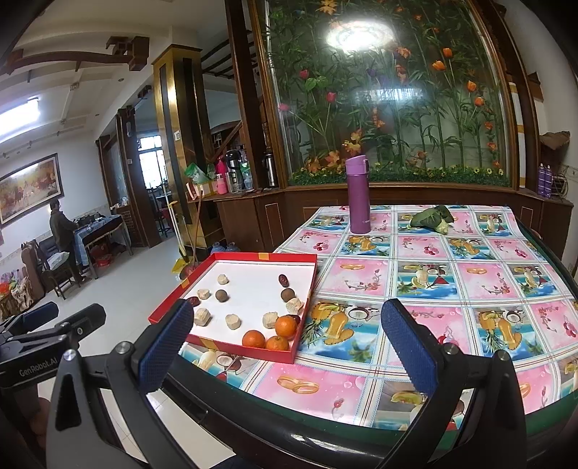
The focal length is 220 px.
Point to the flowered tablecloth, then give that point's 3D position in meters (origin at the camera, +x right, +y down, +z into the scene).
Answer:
(451, 288), at (0.307, 0.095, 0.322)

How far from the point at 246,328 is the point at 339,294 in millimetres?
177

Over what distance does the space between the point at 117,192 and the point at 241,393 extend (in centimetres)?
505.8

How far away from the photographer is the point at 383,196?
1370 mm

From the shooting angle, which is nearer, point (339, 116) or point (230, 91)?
point (339, 116)

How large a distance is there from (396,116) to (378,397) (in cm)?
154.2

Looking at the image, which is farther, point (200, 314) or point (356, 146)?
point (356, 146)

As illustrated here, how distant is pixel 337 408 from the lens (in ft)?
0.615

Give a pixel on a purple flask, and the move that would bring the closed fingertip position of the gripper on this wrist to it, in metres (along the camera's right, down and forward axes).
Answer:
(357, 194), offset (0.198, -0.157, 0.464)

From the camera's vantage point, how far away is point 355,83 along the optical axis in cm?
120.0

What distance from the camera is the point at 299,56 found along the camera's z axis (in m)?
1.260

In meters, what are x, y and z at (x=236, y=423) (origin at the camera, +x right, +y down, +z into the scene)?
(-0.056, 0.211, 0.182)

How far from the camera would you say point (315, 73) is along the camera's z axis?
1.279m

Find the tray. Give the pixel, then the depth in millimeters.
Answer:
[231,346], 274 millimeters

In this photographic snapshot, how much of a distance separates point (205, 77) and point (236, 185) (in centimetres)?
311.3

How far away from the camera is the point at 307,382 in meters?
0.232

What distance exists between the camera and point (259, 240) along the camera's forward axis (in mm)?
1817

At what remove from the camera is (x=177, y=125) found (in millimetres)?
1853

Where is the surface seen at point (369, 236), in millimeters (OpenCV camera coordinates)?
(237, -3, 604)
